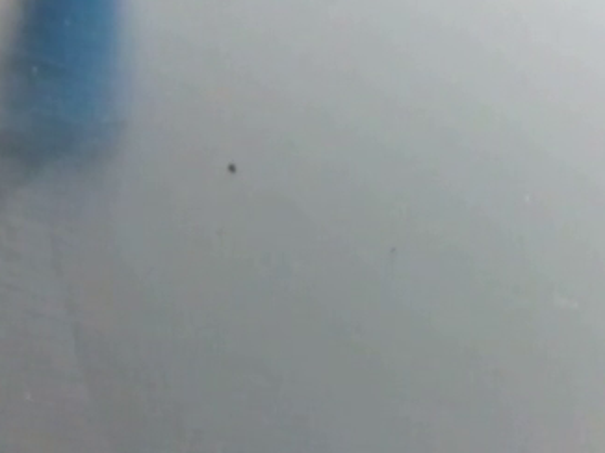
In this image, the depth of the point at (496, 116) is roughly 37.1 cm.
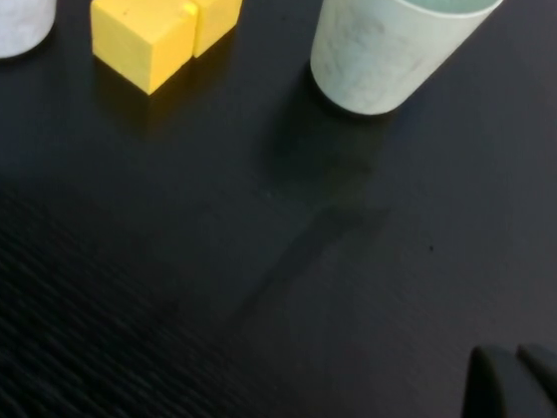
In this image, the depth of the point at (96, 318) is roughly 25.6 cm.
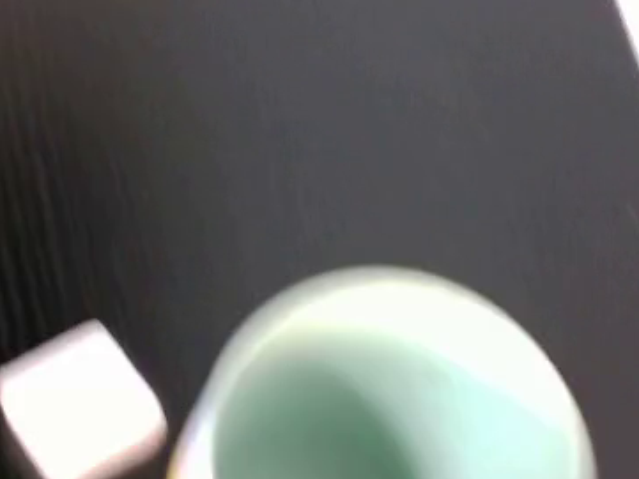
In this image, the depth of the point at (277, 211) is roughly 39.7 cm.
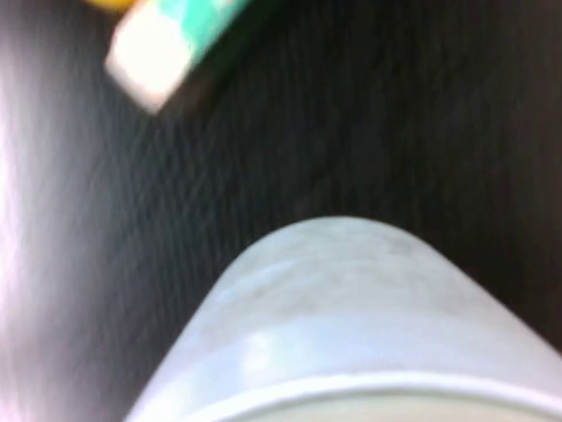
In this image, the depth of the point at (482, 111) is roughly 22.3 cm.
